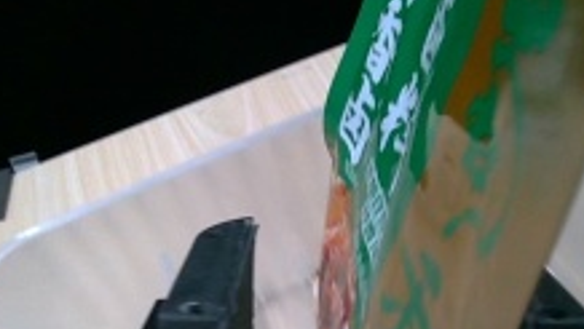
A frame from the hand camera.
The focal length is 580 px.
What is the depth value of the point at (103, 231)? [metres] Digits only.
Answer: 0.226
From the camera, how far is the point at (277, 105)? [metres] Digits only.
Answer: 0.384
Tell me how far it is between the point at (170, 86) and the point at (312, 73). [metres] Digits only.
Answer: 0.565
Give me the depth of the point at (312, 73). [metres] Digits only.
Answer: 0.398
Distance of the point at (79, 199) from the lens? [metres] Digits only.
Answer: 0.361
